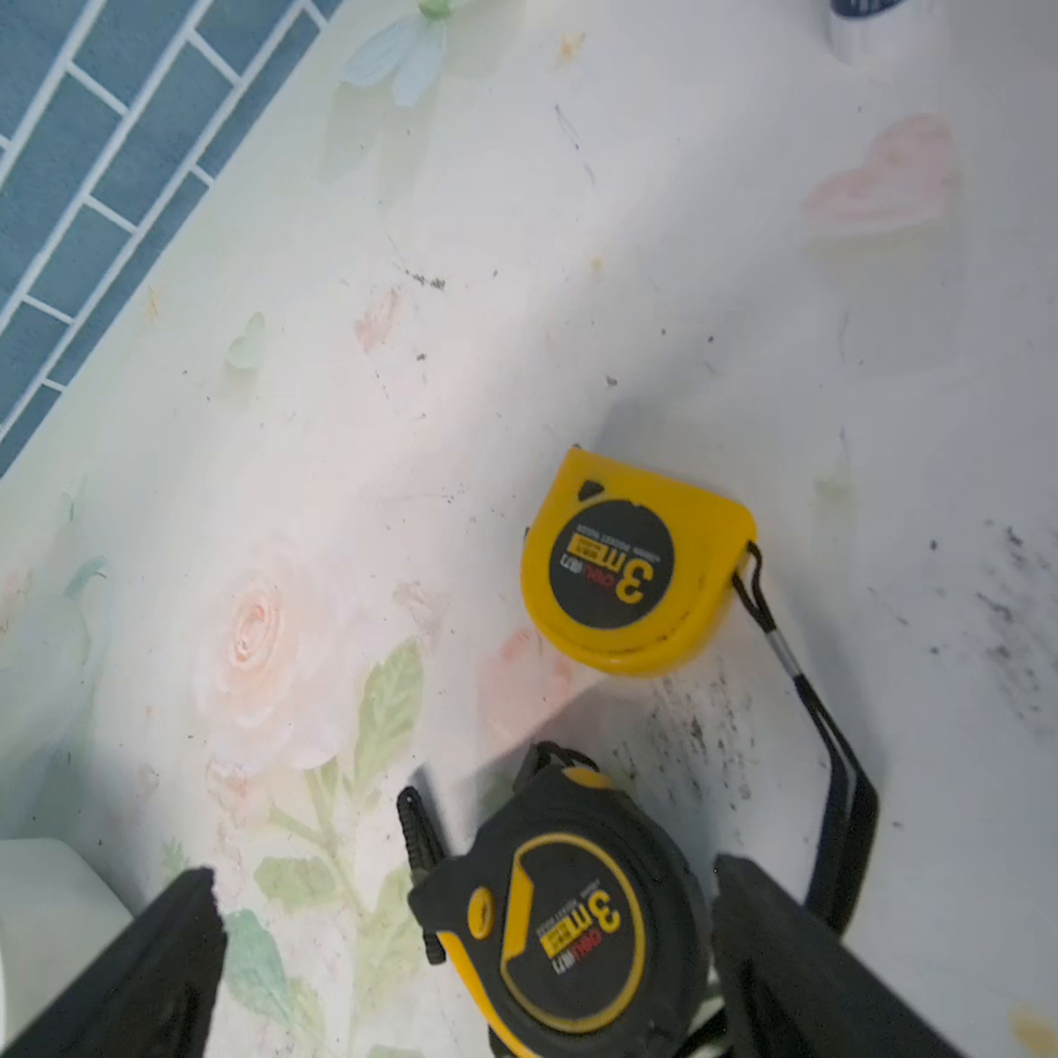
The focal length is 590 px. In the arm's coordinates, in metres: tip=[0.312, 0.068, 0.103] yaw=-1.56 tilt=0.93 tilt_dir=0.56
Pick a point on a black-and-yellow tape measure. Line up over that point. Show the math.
Black-and-yellow tape measure: pixel (567, 916)
Going straight down, the gripper lands at: (608, 838)
Gap right in the picture ≈ -0.010 m
Gap up in the picture ≈ -0.017 m
Picture right, in the arm's axes = (cos(yaw), sin(yaw)) = (cos(-1.56), sin(-1.56)) = (0.011, -1.000)
Picture up, in the arm's axes = (-sin(yaw), cos(yaw)) = (1.000, 0.011)
Move = gap right × picture right + gap up × picture up = -0.010 × (0.011, -1.000) + (-0.017) × (1.000, 0.011) = (-0.017, 0.010) m
Target = tip + move = (0.312, 0.068) + (-0.017, 0.010) = (0.295, 0.078) m
Length of the move = √((-0.017)² + 0.010²) = 0.01972 m
Already lined up (within 0.02 m)? 0.01972 < 0.02, so yes
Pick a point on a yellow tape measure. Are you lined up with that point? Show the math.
Yellow tape measure: pixel (630, 569)
Going straight down, the gripper lands at: (608, 838)
Gap right in the picture ≈ 0.010 m
Gap up in the picture ≈ 0.062 m
Picture right, in the arm's axes = (cos(yaw), sin(yaw)) = (cos(-1.56), sin(-1.56)) = (0.011, -1.000)
Picture up, in the arm's axes = (-sin(yaw), cos(yaw)) = (1.000, 0.011)
Move = gap right × picture right + gap up × picture up = 0.010 × (0.011, -1.000) + 0.062 × (1.000, 0.011) = (0.062, -0.009) m
Target = tip + move = (0.312, 0.068) + (0.062, -0.009) = (0.374, 0.059) m
Length of the move = √(0.062² + (-0.009)²) = 0.063 m
Lined up (within 0.02 m)? 0.063 ≥ 0.02, so no
